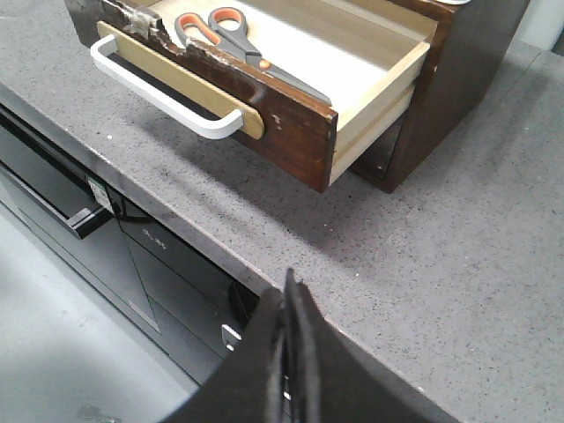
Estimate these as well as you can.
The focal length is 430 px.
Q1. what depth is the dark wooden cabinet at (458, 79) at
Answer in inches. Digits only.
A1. 17.2

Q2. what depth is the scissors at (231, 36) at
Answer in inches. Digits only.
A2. 17.3

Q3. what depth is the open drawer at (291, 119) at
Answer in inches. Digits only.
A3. 12.3

